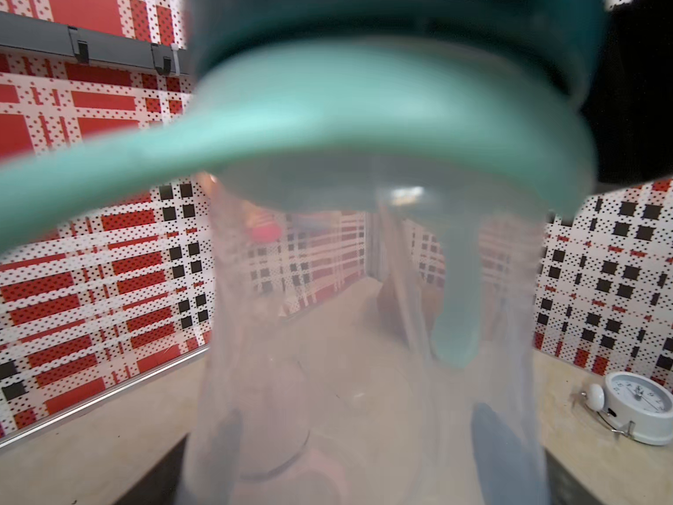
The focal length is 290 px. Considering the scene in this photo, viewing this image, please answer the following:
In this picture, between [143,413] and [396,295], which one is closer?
[396,295]

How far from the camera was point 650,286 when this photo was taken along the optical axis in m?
0.46

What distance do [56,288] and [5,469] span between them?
203 millimetres

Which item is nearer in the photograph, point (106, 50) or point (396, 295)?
point (396, 295)

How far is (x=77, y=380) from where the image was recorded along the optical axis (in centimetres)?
49.6

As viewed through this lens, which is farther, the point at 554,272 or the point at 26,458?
the point at 554,272

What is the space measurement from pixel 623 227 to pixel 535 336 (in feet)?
0.86

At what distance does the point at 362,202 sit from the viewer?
72 mm

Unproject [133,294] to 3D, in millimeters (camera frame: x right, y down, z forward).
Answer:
(-334, 65, 517)

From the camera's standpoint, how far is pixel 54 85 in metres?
0.38

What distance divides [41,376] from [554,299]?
884 millimetres

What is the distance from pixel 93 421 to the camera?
1.427 ft

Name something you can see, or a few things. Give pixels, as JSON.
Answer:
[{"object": "clear bottle", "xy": [341, 354]}, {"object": "teal handle ring", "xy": [250, 125]}]

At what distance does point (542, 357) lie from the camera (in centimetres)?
52.9

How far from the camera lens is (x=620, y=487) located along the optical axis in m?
0.33

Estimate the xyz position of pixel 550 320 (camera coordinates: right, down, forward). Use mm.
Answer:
(448, 132, 590)

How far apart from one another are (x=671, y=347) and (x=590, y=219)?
0.23 metres

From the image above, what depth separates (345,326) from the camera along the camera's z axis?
0.281 feet
